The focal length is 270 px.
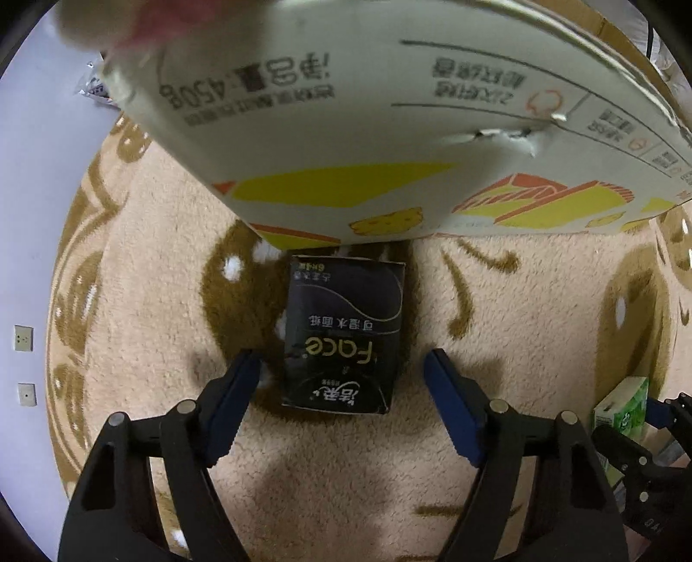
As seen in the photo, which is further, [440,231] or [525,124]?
[440,231]

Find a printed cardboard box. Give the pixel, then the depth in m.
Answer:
(389, 130), 0.043 m

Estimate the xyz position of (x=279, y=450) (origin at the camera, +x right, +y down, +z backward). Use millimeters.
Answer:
(-31, 84, -112)

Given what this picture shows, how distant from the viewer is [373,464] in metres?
0.109

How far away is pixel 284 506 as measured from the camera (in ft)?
0.346

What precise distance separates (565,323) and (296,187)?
0.154 meters

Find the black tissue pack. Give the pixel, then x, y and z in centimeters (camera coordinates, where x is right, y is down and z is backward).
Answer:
(344, 337), at (0.1, 2.1, -10.1)

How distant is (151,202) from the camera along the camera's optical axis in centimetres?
14.5

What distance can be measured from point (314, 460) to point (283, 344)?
6.2 cm

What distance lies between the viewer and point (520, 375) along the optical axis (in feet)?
0.361

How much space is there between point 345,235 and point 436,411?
9.2 centimetres

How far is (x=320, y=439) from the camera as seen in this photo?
0.114 m

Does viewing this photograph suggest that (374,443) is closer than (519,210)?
No

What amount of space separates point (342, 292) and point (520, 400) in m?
0.110

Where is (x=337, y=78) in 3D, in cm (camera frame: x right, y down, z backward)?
(-0.1, -2.9, -2.9)

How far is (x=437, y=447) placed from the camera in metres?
0.108

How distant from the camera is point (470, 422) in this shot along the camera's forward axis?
67 mm

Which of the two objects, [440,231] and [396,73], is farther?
[440,231]

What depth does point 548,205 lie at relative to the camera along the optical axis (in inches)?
3.03
